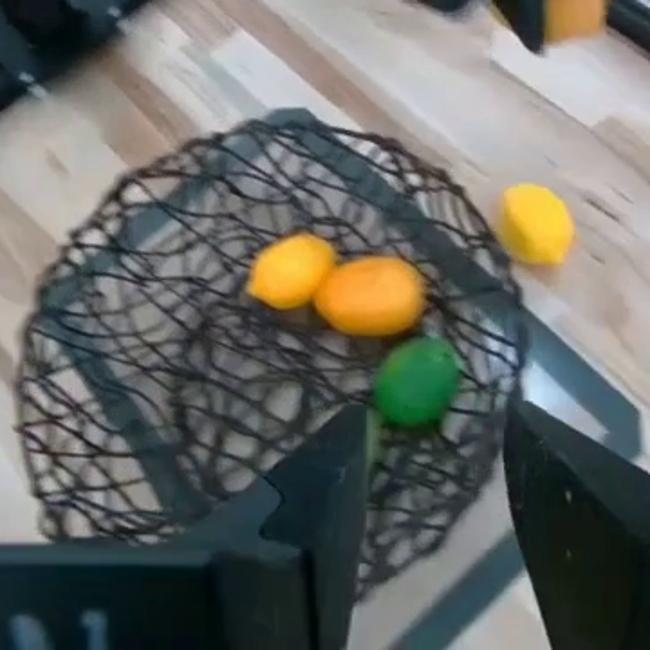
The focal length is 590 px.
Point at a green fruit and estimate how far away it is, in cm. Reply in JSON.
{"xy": [416, 385], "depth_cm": 38.2}
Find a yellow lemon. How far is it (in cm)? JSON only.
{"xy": [537, 233], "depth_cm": 42.2}
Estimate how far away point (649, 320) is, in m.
0.43
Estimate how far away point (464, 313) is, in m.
0.45
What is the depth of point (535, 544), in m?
0.09
